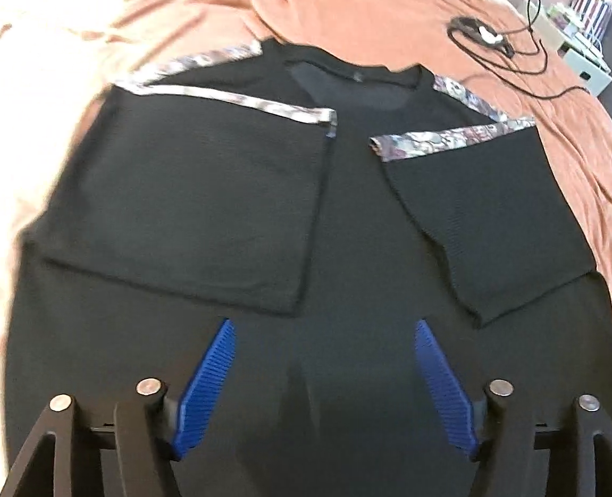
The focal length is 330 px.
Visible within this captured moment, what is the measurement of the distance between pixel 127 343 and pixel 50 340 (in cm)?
6.5

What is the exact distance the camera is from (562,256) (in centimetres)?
25.9

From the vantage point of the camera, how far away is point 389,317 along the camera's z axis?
221mm

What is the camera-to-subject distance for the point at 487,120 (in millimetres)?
334

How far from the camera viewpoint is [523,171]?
0.971 feet

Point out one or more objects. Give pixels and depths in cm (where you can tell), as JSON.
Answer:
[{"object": "patterned band", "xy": [447, 137]}, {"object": "black T-shirt", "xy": [352, 238], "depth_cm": 24.3}]

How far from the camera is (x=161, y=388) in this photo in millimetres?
75

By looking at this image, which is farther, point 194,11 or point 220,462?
point 194,11

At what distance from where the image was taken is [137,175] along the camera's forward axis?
234 mm

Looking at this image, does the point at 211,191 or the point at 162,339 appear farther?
the point at 211,191

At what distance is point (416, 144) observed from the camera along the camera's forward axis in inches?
11.40

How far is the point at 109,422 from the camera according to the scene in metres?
0.065

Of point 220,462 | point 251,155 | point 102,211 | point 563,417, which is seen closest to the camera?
point 563,417

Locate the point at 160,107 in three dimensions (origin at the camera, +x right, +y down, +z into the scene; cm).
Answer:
(-13.8, -13.0, 26.6)

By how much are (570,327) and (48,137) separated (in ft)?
1.806

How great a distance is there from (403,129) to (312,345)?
0.225 m

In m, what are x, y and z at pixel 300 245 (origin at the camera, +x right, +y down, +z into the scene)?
(-0.004, -0.002, 0.232)

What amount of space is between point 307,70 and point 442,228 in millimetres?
209
